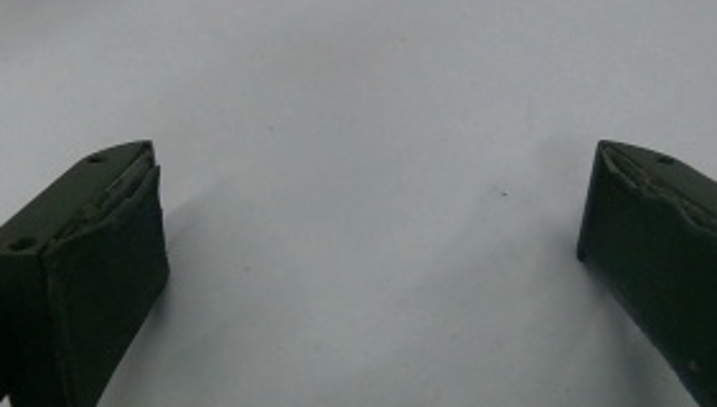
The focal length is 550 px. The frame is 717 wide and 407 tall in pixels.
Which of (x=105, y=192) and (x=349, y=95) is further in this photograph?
(x=349, y=95)

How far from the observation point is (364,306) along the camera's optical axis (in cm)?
9.9

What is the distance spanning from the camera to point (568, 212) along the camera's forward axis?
0.108m

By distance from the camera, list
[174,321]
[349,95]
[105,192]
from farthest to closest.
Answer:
[349,95] → [174,321] → [105,192]

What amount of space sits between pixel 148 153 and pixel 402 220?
0.156ft

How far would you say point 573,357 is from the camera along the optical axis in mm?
96

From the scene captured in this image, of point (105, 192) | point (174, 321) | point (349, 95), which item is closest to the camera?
point (105, 192)

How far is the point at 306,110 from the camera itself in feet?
0.379

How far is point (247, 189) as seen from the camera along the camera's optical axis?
0.352 feet

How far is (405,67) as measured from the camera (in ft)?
0.396

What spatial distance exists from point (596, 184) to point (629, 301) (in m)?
0.018

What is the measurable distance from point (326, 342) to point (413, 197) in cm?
3.2

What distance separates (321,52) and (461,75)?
3.1cm

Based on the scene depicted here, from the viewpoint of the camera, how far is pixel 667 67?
0.123 metres

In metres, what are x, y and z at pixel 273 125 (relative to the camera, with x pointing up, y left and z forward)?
(0.016, 0.018, 0.114)

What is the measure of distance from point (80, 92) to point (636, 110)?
0.119 metres

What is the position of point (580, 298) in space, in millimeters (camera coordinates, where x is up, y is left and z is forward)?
(-17, -40, 101)

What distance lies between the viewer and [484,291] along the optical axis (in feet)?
0.330

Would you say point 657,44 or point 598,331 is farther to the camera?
point 657,44

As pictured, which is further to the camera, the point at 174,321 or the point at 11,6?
the point at 11,6

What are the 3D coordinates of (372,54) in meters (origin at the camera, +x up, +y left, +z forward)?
(0.033, -0.003, 0.122)

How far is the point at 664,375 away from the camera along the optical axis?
0.314 feet

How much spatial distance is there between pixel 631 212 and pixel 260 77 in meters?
0.077
